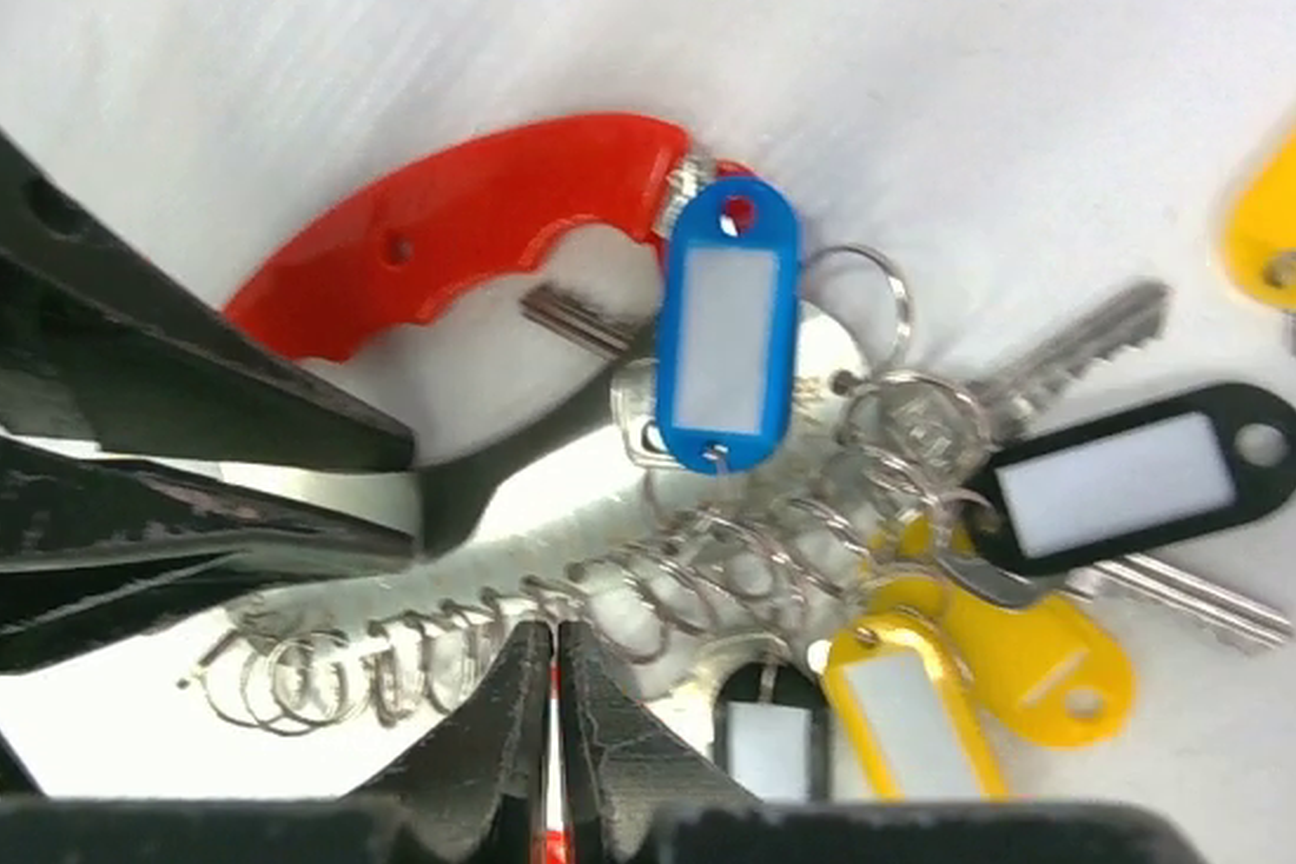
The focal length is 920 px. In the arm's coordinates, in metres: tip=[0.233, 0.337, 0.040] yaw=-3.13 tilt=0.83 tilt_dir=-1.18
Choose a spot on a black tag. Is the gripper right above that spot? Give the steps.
Black tag: pixel (1191, 464)
Going straight down, the gripper lands at: (612, 601)
Offset right in the picture ≈ 0.092 m
Offset up in the picture ≈ 0.029 m
Picture right, in the arm's axes = (cos(yaw), sin(yaw)) = (cos(-3.13), sin(-3.13)) = (-1.000, -0.012)
Picture up, in the arm's axes = (-sin(yaw), cos(yaw)) = (0.012, -1.000)
Move = offset right · picture right + offset up · picture up = 0.092 · (-1.000, -0.012) + 0.029 · (0.012, -1.000) = (-0.092, -0.030) m
Goal = tip + move = (0.233, 0.337) + (-0.092, -0.030) = (0.141, 0.307) m
Length of the move = √((-0.092)² + (-0.030)²) = 0.097 m
Lined up (within 0.02 m)? 0.097 ≥ 0.02, so no
